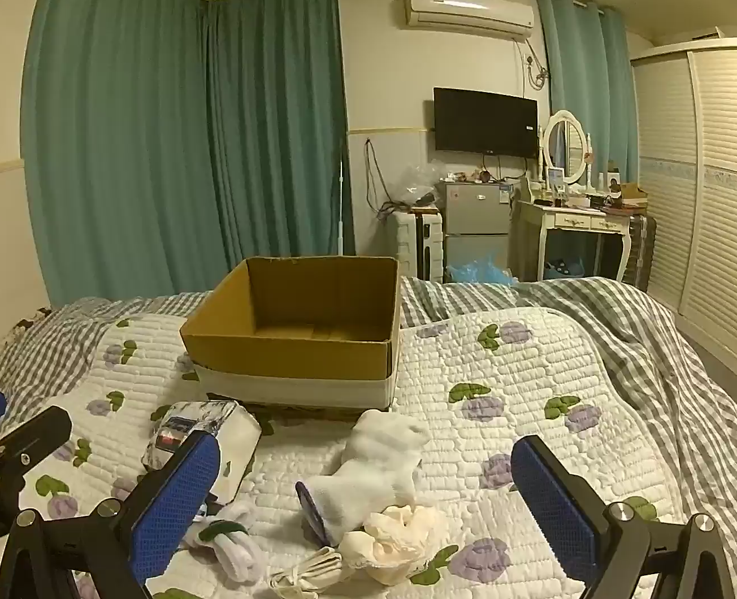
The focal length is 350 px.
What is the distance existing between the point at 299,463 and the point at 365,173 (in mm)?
2047

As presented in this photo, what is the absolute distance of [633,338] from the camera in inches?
13.74

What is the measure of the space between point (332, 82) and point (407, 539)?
2360 millimetres

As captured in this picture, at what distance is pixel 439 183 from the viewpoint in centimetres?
184.2

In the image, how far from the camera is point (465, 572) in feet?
0.562

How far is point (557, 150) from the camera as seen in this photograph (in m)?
1.949

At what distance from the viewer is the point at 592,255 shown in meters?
2.133

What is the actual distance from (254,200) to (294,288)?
1915 mm

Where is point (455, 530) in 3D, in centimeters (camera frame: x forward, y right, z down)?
(22.4, 6.9, 18.0)

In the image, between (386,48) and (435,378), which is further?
(386,48)

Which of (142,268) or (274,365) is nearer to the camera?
(274,365)

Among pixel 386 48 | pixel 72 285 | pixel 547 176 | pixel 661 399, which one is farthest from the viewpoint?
pixel 547 176

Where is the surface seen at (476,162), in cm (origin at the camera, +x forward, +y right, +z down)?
(204.5, 68.3, -89.0)

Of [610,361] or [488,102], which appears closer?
[610,361]

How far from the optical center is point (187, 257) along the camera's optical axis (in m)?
1.712

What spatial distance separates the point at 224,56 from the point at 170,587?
8.530ft

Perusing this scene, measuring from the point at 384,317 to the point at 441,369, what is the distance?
114 millimetres

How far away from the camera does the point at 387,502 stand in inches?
9.26

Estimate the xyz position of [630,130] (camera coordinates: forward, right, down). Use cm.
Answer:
(182.6, 193.5, -132.5)

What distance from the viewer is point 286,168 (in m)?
2.115

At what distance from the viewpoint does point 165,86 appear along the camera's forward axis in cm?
133.7

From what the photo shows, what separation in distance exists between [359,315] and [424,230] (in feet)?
4.692

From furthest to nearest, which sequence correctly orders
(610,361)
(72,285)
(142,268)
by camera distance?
(142,268) > (72,285) > (610,361)
